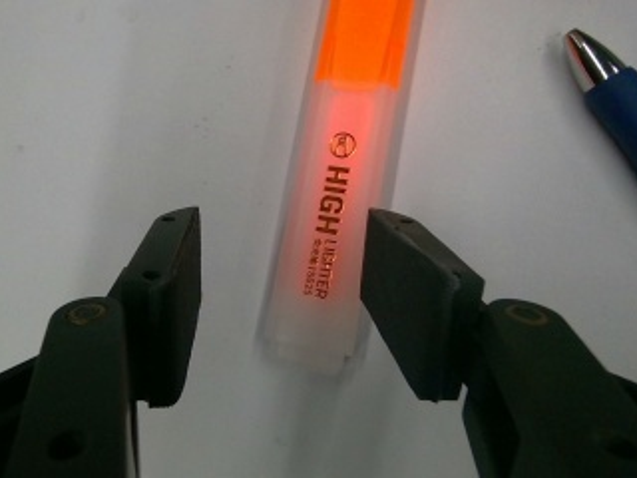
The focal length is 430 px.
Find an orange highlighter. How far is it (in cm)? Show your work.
Location: (347, 130)
Edge pixels: (296, 173), (380, 188)
Apparent size = √((380 - 296)² + (188 - 173)²) = 85 px
Real size ≈ 2.4 cm
Depth = focal length × real size / apparent size = 430 × 2.4 / 85 = 12.1 cm
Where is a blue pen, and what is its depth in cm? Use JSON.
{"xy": [626, 106], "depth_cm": 10.7}
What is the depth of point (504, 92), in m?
0.123
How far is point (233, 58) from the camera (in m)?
0.142
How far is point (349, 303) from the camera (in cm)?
12.1
